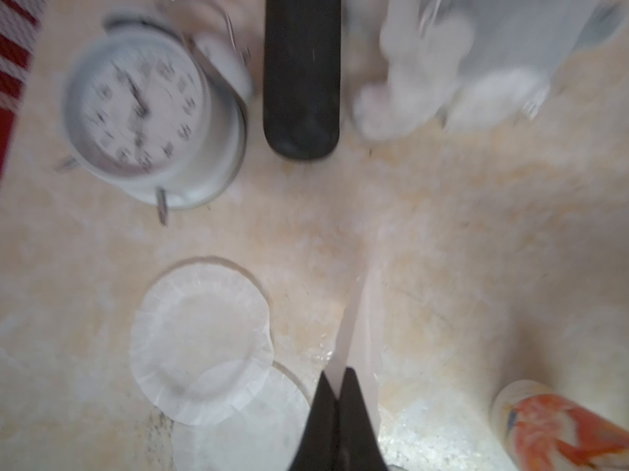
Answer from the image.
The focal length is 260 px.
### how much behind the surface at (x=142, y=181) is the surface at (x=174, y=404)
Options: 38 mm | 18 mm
38 mm

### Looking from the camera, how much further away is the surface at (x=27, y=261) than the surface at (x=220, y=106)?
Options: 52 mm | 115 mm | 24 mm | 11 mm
52 mm

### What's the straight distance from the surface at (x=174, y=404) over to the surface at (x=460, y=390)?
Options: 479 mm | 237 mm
237 mm

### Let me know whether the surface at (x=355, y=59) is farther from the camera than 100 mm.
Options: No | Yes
Yes

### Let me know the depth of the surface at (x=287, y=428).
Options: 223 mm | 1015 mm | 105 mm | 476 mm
223 mm

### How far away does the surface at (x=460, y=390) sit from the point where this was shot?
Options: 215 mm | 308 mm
215 mm

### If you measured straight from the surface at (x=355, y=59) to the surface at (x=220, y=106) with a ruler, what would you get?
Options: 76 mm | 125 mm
125 mm

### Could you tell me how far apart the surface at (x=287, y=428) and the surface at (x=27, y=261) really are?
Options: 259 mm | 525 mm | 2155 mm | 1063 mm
259 mm

